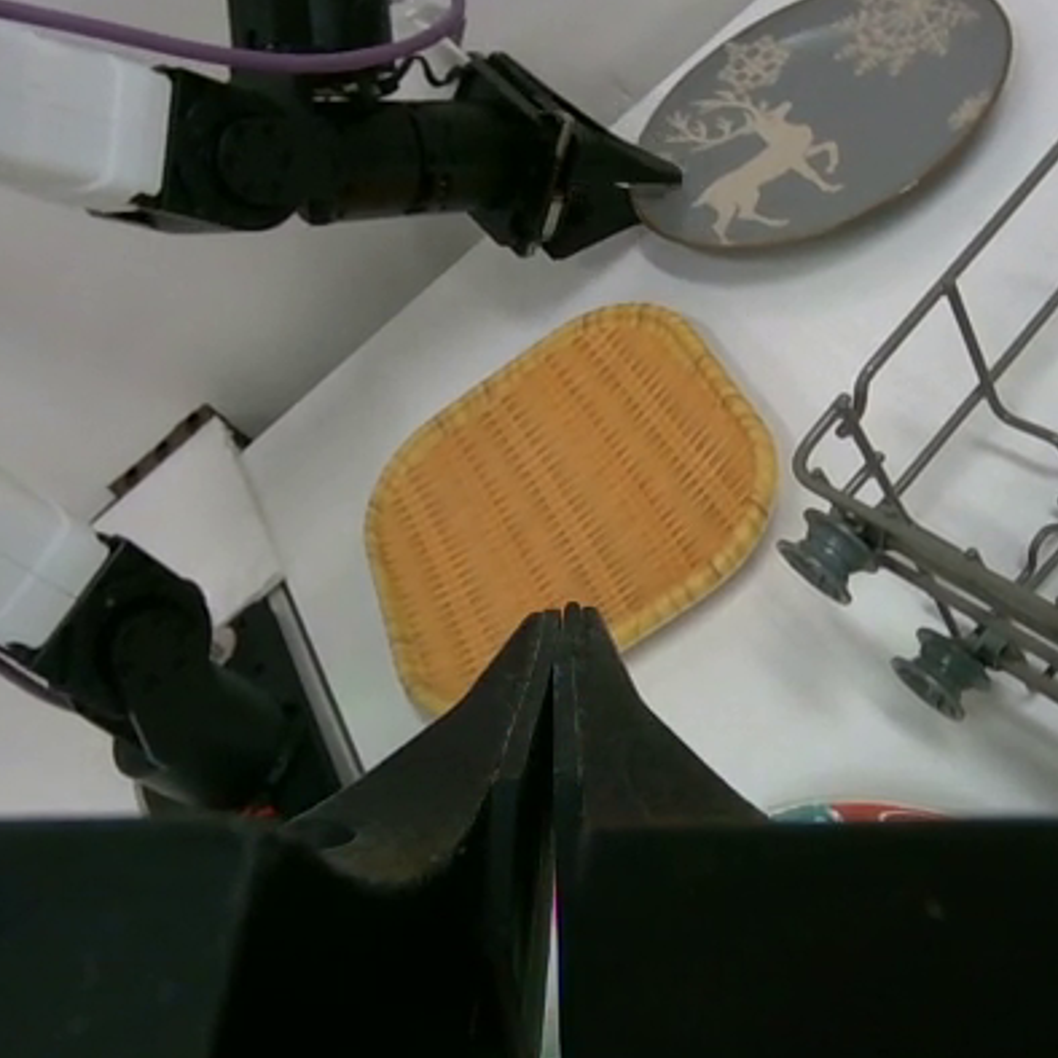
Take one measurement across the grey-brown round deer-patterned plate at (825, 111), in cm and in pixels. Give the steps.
Actual span ≈ 20.8 cm
Edge pixels: (637, 204), (1005, 21)
Span in pixels = √((1005 - 637)² + (204 - 21)²) = 411 px
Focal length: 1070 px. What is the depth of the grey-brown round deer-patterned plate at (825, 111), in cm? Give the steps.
Depth = focal length × actual span / span in pixels = 1070 × 20.8 / 411 = 54.2 cm
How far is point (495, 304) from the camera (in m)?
0.649
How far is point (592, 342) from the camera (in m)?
0.549
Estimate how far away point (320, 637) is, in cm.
55.7
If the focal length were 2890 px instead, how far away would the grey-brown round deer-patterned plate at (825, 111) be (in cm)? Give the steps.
Depth = focal length × actual span / span in pixels = 2890 × 20.8 / 411 = 146.3 cm
